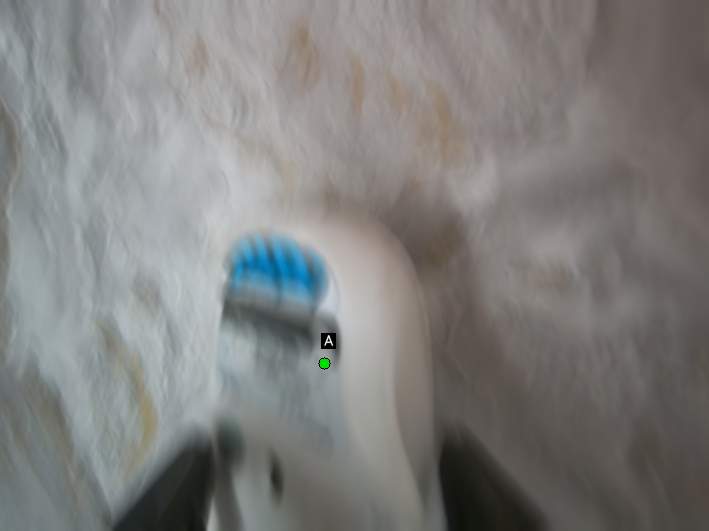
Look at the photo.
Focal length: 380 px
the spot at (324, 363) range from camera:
7.4 cm
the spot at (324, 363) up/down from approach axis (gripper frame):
Up 3.5 cm
